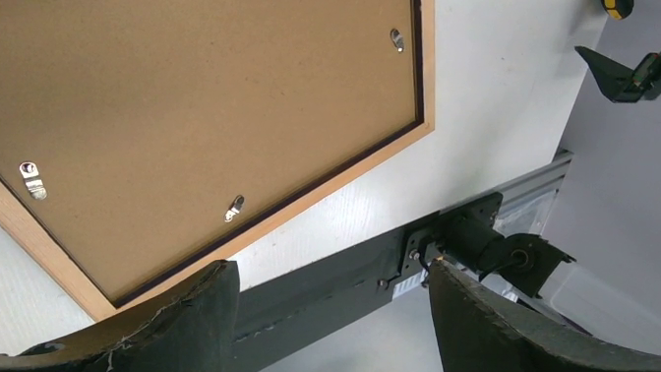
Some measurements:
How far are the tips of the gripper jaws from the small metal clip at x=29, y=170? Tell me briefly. approx 0.193 m
